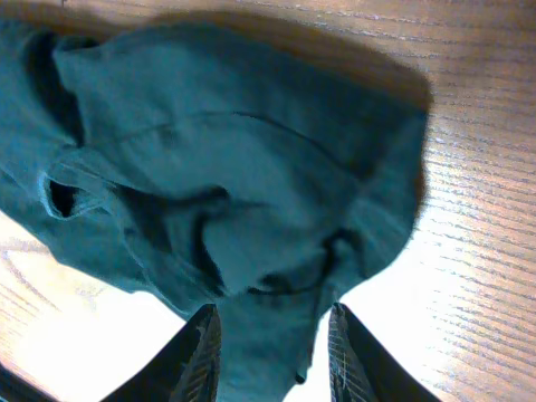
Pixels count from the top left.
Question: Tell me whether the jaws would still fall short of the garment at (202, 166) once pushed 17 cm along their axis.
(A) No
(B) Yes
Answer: A

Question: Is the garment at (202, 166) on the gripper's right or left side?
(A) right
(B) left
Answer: B

